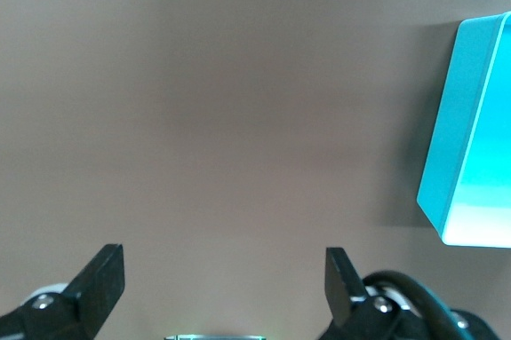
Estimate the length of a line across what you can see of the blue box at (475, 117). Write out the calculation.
True span ≈ 32.6 cm
Edges: (475, 19), (475, 245)
Apparent span = 245 − 19 = 226 px
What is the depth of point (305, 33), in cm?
49.3
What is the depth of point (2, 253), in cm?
59.5
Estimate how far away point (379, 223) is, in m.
0.59
